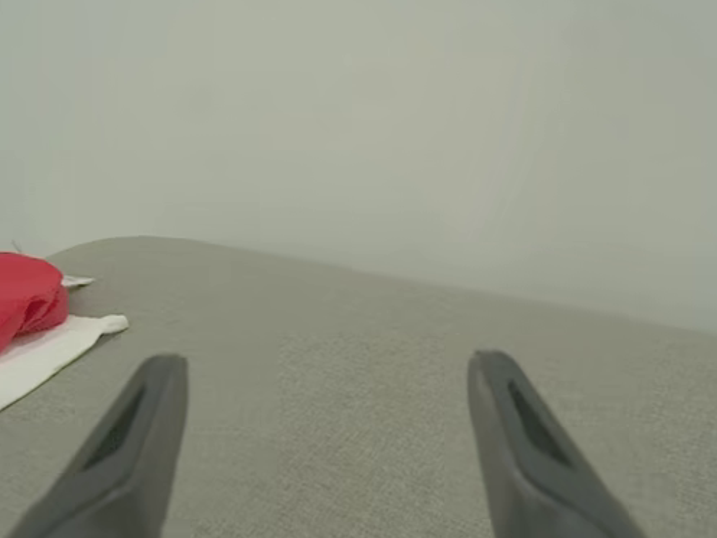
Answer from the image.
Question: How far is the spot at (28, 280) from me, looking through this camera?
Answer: about 0.452 m

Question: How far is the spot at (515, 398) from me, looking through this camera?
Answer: about 0.095 m

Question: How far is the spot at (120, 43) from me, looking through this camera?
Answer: about 0.745 m

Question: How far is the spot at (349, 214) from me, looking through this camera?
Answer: about 0.674 m

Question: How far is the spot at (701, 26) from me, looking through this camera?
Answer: about 0.461 m

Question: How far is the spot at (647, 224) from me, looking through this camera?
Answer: about 0.529 m

